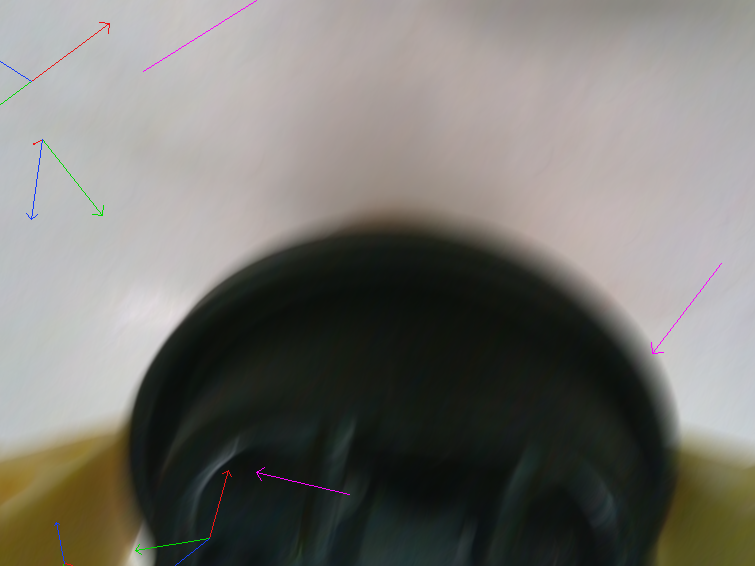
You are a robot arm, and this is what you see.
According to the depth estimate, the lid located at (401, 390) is 0.052 m from the camera.
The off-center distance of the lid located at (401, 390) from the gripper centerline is 0.002 m to the right.
